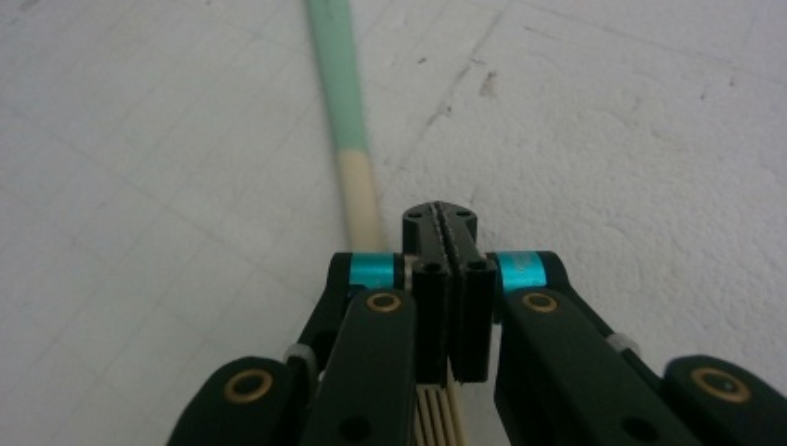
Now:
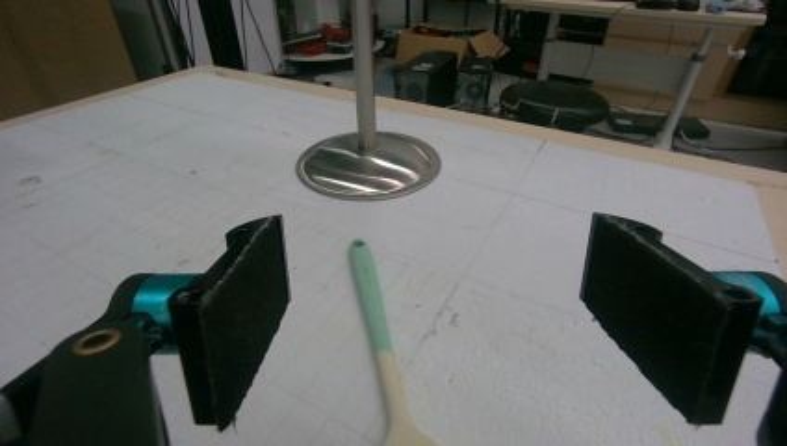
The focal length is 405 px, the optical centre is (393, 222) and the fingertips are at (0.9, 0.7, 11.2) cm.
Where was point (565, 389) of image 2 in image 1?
[692, 213]
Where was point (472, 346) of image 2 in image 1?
[519, 135]
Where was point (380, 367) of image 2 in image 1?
[344, 180]
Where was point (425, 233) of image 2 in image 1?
out of view
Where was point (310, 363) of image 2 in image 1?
[229, 172]
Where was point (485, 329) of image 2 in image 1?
[546, 102]
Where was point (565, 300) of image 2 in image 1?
[717, 37]
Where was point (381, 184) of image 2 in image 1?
out of view
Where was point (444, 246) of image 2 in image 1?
out of view
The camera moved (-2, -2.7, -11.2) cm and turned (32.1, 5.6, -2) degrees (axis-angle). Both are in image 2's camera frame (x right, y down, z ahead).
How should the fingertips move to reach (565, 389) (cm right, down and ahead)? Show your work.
Same point in image 1: (692, 213)
Lens distortion: small
Corrected for the turn = (692, 213) rotated by (-32.1, -5.6, 2) degrees = (673, 467)
Disparity in x = 673 - 565 = 108 px
Pixels from centre = 673 - 393 = 280 px
Depth = (focal length * move right - pixels from centre * move ahead) / disparity = (405 * (-2) - 280 * (-11.2)) / 108 = (-810 - (-3136)) / 108 = 2326 / 108 = 21.5 cm
Right of the camera = (x - centre x) * depth / focal length = (565 - 393) * 21.5 / 405 = 9.1 cm
Down from the camera = (y - centre y) * depth / focal length = (389 - 222) * 21.5 / 405 = 8.9 cm
Offset = (right, down, depth) - fingertips = (9.1, 8.9, 21.5) - (0.9, 0.7, 11.2) = (8.2, 8.2, 10.3) cm
Between the fingers? no
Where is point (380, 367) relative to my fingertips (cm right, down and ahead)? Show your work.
Same point in image 1: (344, 180)
Lens distortion: small
Corrected for the turn = (344, 180) rotated by (-32.1, -5.6, 2) degrees = (292, 420)
Disparity in x = 292 - 380 = -88 px
Pixels from centre = 292 - 393 = -101 px
Depth = (focal length * move right - pixels from centre * move ahead) / disparity = (405 * (-2) - (-101) * (-11.2)) / (-88) = (-810 - 1131.2) / (-88) = -1941.2 / (-88) = 22.1 cm
Right of the camera = (x - centre x) * depth / focal length = (380 - 393) * 22.1 / 405 = -0.7 cm
Down from the camera = (y - centre y) * depth / focal length = (367 - 222) * 22.1 / 405 = 7.9 cm
Offset = (right, down, depth) - fingertips = (-0.7, 7.9, 22.1) - (0.9, 0.7, 11.2) = (-1.6, 7.2, 10.9) cm
Between the fingers? no
